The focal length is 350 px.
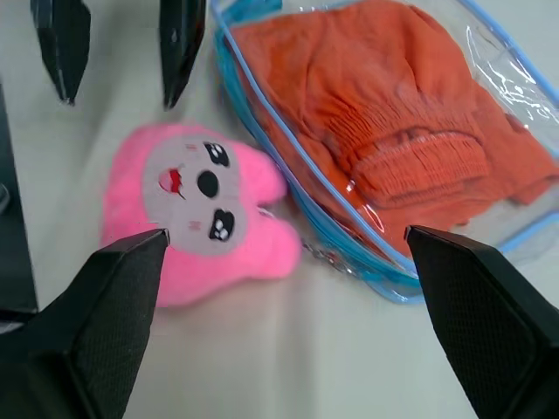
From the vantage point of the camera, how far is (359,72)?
0.758ft

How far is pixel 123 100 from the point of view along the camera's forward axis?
0.236 meters

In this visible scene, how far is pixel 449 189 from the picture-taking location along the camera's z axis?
0.192 m

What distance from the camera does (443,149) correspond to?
0.202 metres

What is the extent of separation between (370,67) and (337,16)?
61 mm

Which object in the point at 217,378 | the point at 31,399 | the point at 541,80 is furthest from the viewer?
the point at 541,80

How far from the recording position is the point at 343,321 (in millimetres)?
181

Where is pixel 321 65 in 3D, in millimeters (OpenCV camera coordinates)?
(32, -96, 230)

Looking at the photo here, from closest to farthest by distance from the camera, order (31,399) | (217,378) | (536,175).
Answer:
(31,399) → (217,378) → (536,175)

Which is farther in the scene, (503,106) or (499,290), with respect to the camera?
(503,106)

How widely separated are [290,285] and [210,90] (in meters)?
0.151

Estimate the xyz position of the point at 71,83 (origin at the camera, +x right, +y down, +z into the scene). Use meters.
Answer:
(-0.091, -0.056, 0.152)

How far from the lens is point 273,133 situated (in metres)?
0.204

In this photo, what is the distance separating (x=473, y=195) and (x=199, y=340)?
0.168 metres

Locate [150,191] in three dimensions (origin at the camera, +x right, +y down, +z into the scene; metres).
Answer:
(-0.053, -0.008, 0.146)

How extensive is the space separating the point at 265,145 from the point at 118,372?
159mm

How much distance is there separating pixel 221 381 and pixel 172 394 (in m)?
0.022

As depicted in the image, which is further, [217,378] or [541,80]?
[541,80]

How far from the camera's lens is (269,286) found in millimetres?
186

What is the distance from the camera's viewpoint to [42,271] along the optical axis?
0.583ft

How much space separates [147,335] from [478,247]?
0.080 metres

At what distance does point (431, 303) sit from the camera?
0.290 ft

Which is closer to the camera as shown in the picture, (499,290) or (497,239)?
(499,290)
